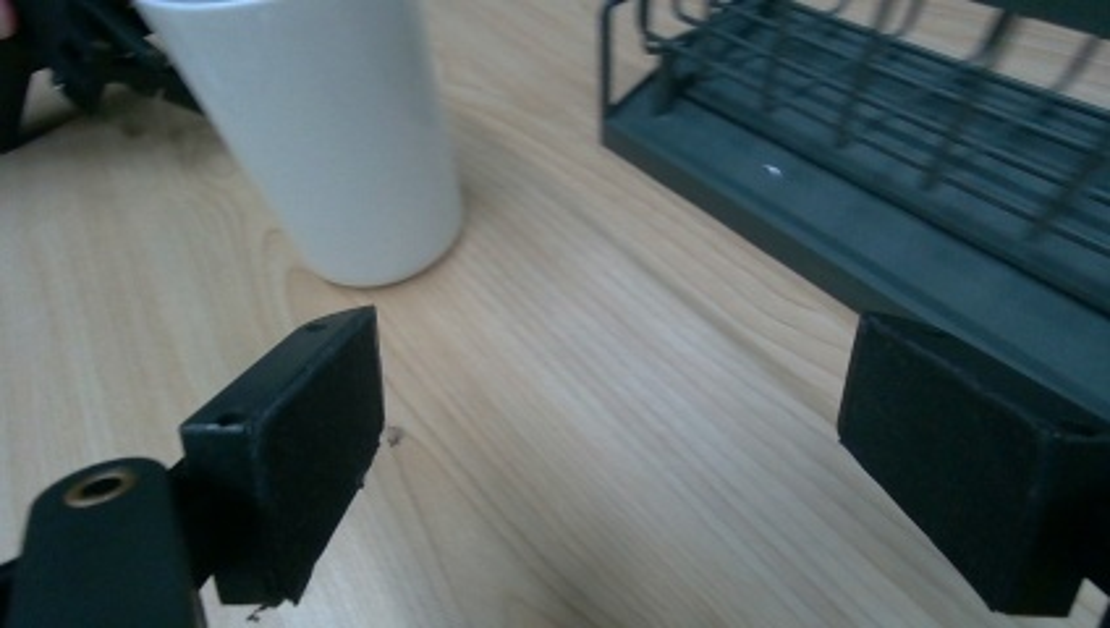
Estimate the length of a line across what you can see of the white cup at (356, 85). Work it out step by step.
True size ≈ 6.6 cm
Edge pixels: (239, 161), (426, 40)
Apparent size = √((426 − 239)² + (161 − 40)²) = 223 px
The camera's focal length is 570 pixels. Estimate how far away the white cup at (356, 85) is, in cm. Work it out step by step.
Distance from the camera = focal length × true size / apparent size = 570 × 6.6 / 223 = 16.9 cm
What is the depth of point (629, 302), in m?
0.196
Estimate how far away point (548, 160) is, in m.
0.250
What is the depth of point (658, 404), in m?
0.170
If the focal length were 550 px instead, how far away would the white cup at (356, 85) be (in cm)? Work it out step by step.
Distance from the camera = focal length × true size / apparent size = 550 × 6.6 / 223 = 16.3 cm
